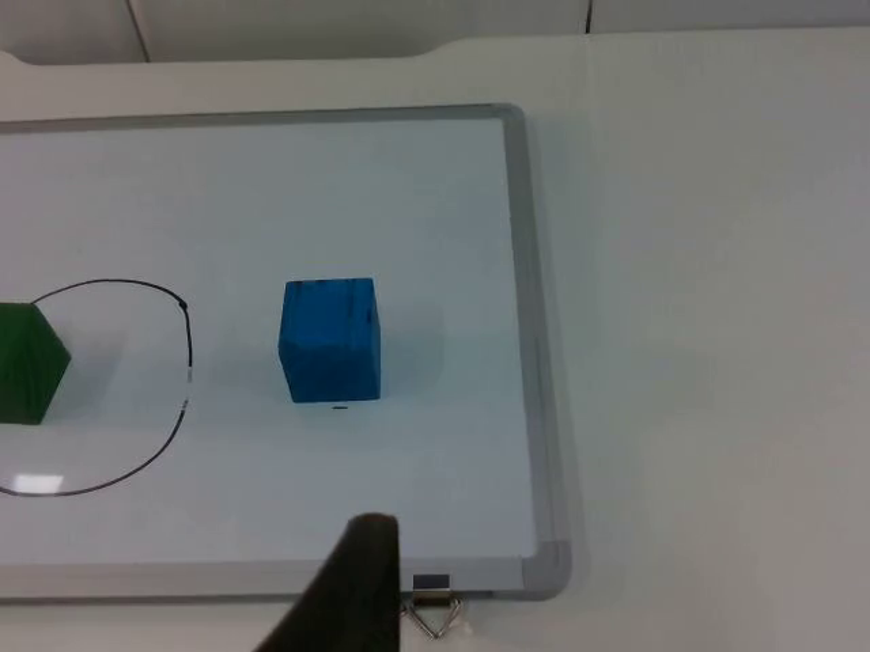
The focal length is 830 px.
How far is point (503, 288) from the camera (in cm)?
51.2
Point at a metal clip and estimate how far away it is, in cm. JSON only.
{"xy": [432, 618], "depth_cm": 38.7}
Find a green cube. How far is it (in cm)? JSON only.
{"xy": [27, 364], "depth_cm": 44.9}
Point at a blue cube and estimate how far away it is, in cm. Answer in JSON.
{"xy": [329, 341], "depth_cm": 42.4}
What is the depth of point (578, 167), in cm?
59.0
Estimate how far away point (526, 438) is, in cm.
44.2
